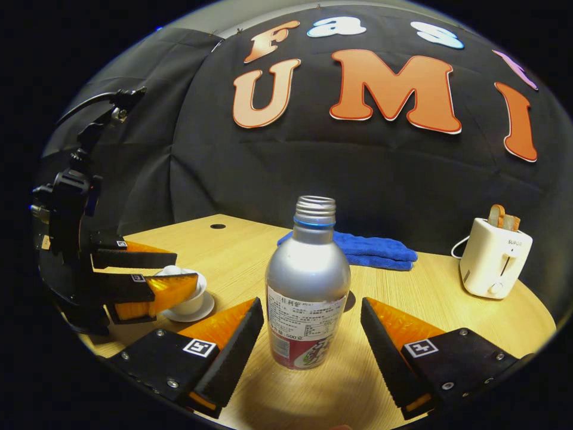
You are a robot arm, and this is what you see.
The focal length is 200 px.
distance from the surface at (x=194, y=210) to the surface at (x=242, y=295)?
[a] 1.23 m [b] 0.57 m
b
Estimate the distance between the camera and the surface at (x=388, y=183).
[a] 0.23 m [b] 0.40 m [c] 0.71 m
b
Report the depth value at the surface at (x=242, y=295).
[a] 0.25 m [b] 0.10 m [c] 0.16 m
a
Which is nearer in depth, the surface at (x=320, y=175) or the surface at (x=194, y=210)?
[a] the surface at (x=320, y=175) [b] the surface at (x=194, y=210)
a
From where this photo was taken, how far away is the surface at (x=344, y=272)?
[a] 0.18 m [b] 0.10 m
b
